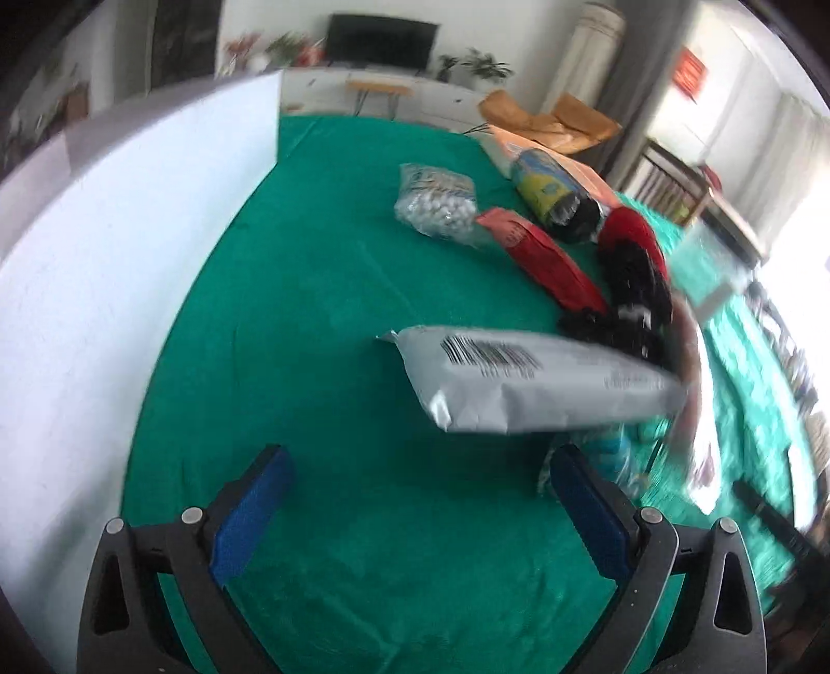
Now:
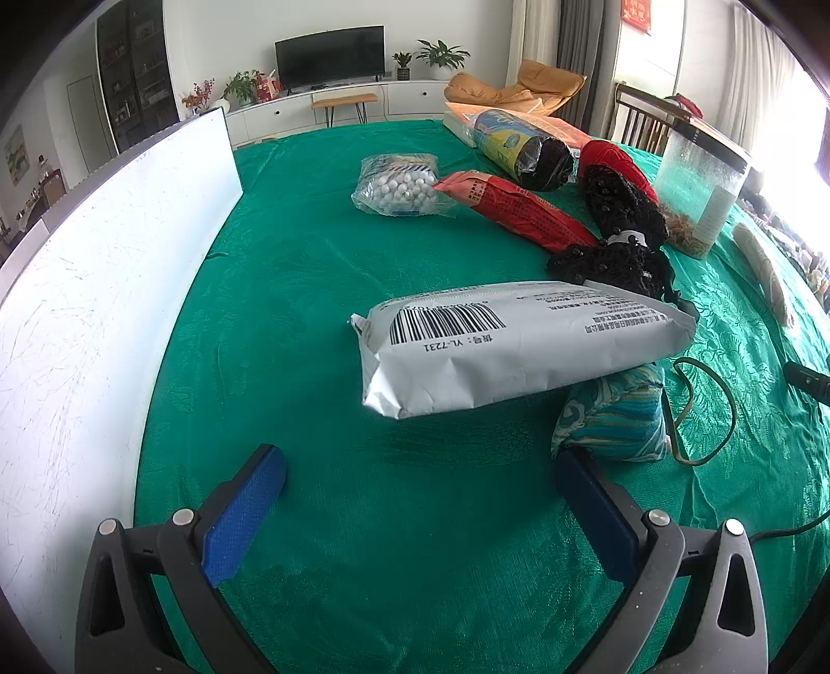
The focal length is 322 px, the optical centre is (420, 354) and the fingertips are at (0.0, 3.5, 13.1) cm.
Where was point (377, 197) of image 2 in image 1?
[416, 212]
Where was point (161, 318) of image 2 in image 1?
[176, 282]
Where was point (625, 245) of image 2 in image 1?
[634, 321]
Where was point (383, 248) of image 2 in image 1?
[414, 266]
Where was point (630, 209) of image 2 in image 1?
[646, 288]
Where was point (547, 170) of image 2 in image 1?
[575, 225]
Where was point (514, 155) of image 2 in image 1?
[550, 203]
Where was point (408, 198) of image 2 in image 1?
[446, 222]
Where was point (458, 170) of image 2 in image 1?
[496, 204]
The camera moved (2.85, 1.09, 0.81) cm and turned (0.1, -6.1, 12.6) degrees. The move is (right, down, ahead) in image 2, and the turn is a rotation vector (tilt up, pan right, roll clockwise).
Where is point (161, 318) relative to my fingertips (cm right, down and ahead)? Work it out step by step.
In image 1: (176, 282)
Lens distortion: too large to triangulate
Depth ≈ 15.0 cm
Right of the camera ≈ -16.1 cm
Down from the camera ≈ -2.3 cm
From the fingertips = (right, down, depth) - fingertips = (-16.1, -2.3, 15.0) - (0.0, 3.5, 13.1) = (-16.1, -5.8, 1.9) cm
Would closing now pinch that exact spot? no
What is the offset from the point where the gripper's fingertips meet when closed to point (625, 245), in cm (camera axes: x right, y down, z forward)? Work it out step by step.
In image 1: (634, 321)
Lens distortion: significant, but it mostly cancels in the depth
Without the rotation = (634, 321) rotated by (-0.1, 6.1, -12.6) degrees = (673, 265)
Shift in x = 673 - 625 = 48 px
Pixels from centre = 673 - 420 = 253 px
Depth = (focal length × move right - pixels from centre × move ahead) / shift = (322 × 2.85 - 253 × 0.81) / 48 = (917.7 - 204.93) / 48 = 712.77 / 48 = 14.8 cm
Right of the camera ≈ 11.7 cm
Down from the camera ≈ -6.3 cm
From the fingertips = (right, down, depth) - fingertips = (11.7, -6.3, 14.8) - (0.0, 3.5, 13.1) = (11.7, -9.8, 1.7) cm
Would closing now pinch that exact spot? no
